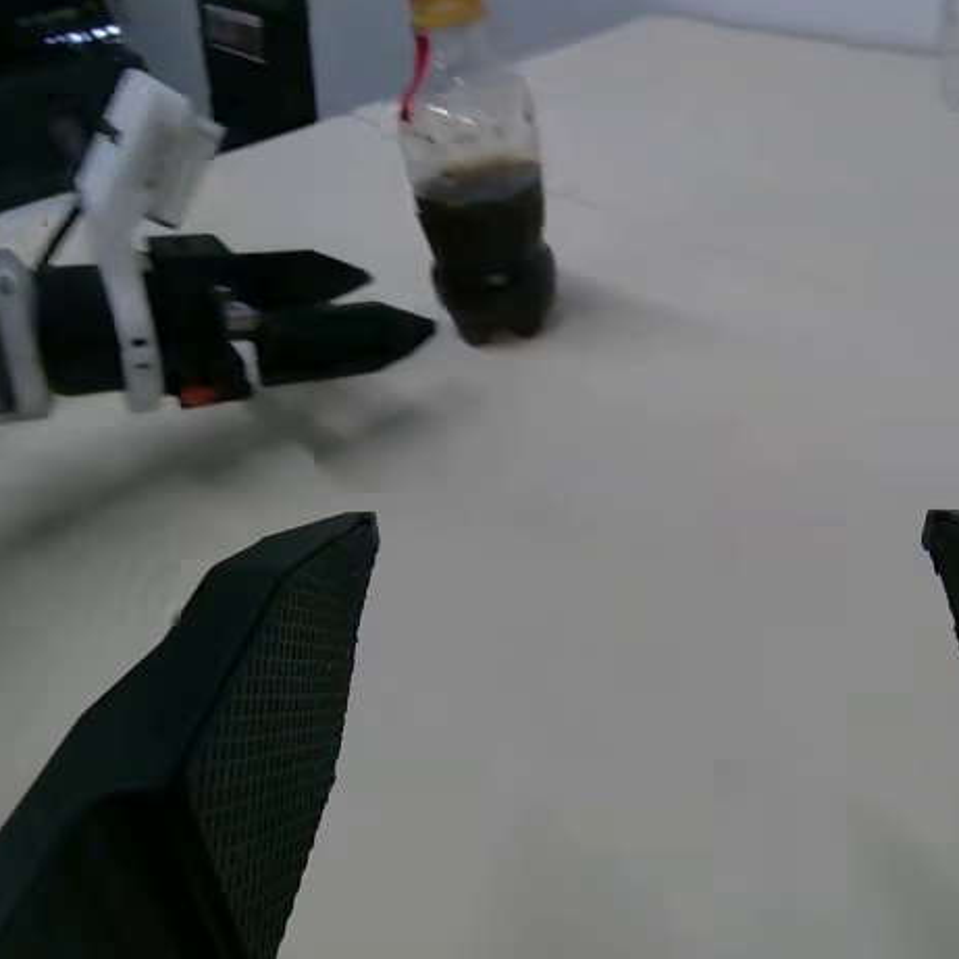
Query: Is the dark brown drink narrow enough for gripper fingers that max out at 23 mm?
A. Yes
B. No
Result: B
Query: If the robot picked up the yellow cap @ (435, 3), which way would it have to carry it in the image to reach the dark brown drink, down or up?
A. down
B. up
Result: A
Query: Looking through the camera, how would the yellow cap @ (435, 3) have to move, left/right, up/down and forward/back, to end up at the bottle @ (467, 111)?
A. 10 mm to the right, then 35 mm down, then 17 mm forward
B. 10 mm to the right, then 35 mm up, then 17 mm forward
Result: A
